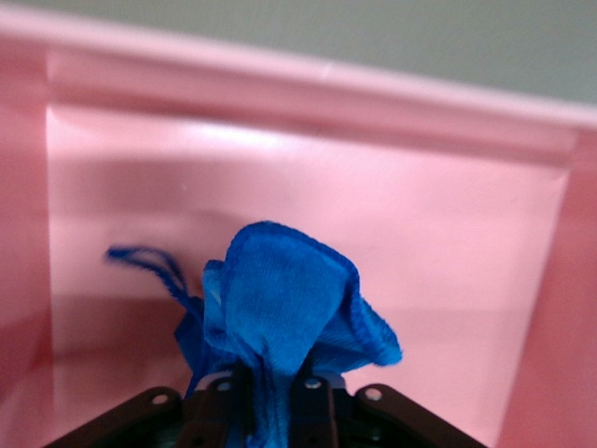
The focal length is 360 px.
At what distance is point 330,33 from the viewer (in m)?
0.177

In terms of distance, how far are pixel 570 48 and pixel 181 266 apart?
0.808 feet

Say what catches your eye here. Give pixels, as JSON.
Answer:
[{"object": "string", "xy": [150, 266]}]

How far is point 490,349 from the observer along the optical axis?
0.240 m

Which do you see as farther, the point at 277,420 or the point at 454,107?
the point at 454,107

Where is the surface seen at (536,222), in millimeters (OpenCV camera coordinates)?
(147, -2, 222)

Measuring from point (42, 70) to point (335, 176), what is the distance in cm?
14.6

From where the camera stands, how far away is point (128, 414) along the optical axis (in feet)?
0.335

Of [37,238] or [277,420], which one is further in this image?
[37,238]

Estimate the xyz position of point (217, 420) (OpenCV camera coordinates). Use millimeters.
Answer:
(-22, 51, 93)

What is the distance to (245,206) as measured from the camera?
0.192 metres

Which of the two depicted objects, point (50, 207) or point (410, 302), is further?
point (410, 302)

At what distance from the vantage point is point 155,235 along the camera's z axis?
0.188 m

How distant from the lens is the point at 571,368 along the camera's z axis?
0.212 meters

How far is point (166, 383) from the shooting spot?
8.25 inches

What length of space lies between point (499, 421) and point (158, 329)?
0.243m

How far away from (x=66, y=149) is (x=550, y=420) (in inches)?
12.41

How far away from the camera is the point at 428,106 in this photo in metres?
0.193
